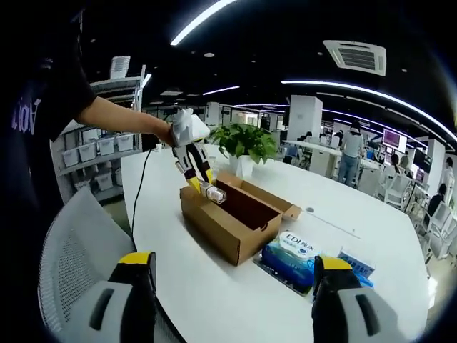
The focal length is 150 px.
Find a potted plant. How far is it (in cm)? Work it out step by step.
Position in the image: (250, 144)
Endpoints: (232, 123), (259, 162)
Apparent span = sqrt((259 - 232)^2 + (162 - 123)^2) = 47 px
Actual span: about 25.3 cm
Distance from the camera = focal length * actual span / apparent span = 150 * 25.3 / 47 = 80.7 cm
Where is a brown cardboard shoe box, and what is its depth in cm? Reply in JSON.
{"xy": [238, 225], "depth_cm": 46.2}
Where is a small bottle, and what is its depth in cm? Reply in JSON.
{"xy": [210, 191], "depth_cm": 35.8}
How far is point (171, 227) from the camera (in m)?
0.42
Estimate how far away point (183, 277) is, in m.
0.27
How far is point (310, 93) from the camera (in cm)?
428.3
